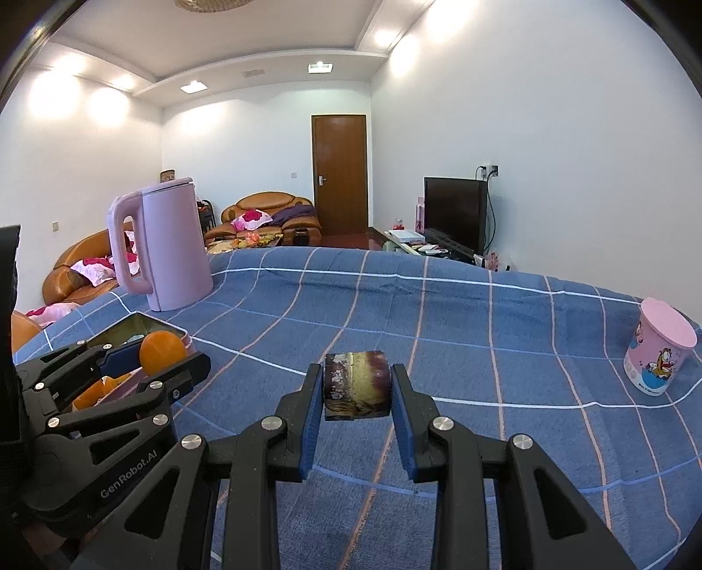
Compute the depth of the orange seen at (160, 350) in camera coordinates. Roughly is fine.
Roughly 13 centimetres from the viewpoint.
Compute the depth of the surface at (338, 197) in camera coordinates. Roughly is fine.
Roughly 416 centimetres from the viewpoint.
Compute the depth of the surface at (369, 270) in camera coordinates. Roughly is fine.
Roughly 37 centimetres from the viewpoint.
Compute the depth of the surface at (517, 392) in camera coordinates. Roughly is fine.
Roughly 21 centimetres from the viewpoint.
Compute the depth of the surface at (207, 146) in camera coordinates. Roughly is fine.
Roughly 332 centimetres from the viewpoint.
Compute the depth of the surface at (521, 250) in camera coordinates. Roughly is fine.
Roughly 125 centimetres from the viewpoint.
